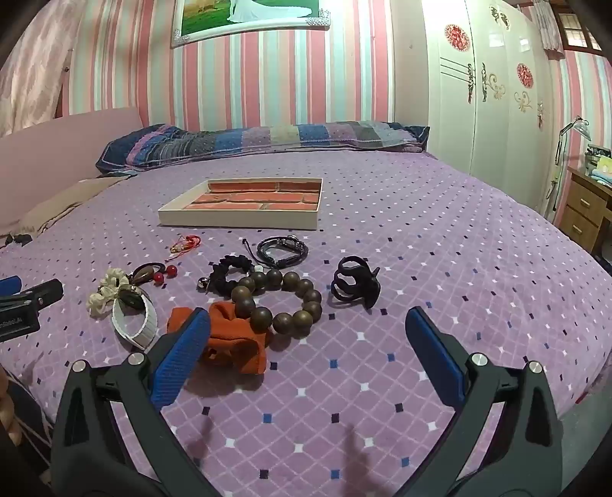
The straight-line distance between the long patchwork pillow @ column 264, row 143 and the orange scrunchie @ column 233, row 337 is 124.3 cm.
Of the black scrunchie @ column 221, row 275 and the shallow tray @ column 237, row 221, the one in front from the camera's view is the black scrunchie.
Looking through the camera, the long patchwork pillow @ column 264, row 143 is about 121.4 cm away.
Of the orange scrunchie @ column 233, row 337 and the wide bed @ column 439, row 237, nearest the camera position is the orange scrunchie.
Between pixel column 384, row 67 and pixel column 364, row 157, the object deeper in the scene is pixel column 384, row 67.
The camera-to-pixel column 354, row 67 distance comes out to 150.2 cm.
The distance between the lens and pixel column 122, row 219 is 49.3 cm.
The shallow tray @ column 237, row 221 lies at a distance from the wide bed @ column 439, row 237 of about 35.3 cm.
